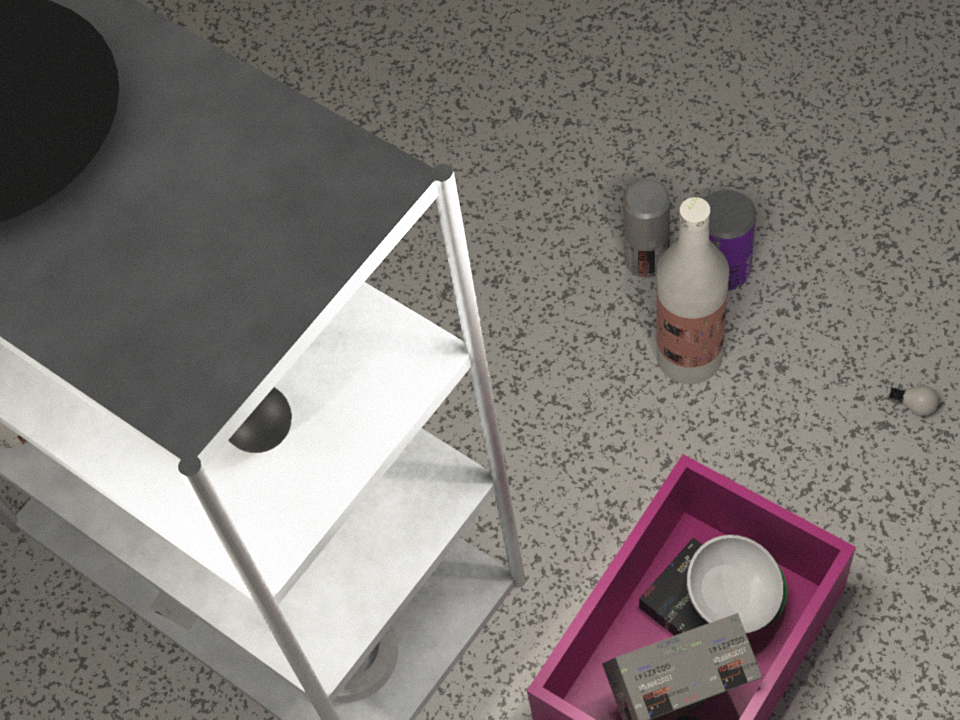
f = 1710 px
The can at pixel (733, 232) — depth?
around 6.2 feet
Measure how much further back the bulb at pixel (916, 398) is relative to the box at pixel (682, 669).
around 0.8 feet
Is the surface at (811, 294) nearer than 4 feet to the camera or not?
no
